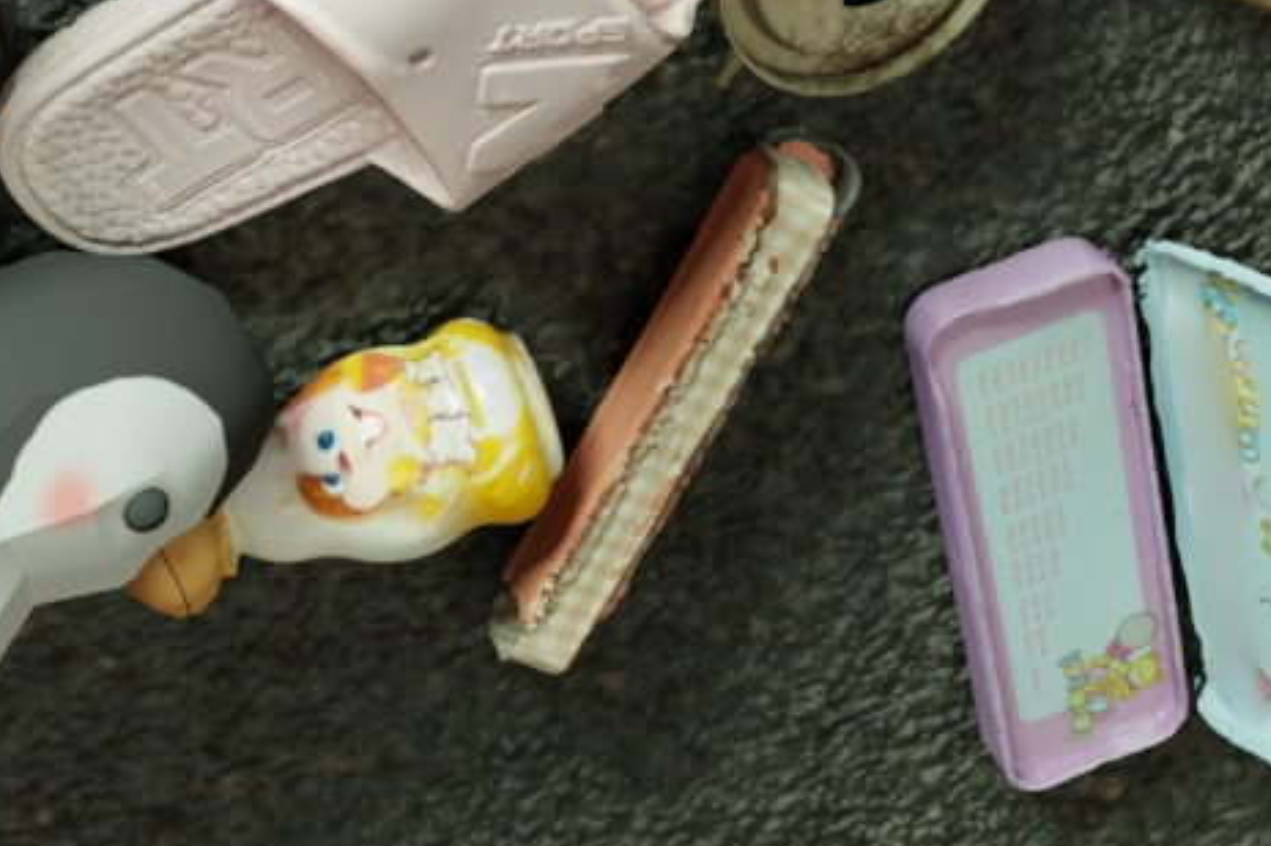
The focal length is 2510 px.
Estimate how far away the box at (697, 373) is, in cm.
77.0
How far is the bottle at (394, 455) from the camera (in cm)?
74.4
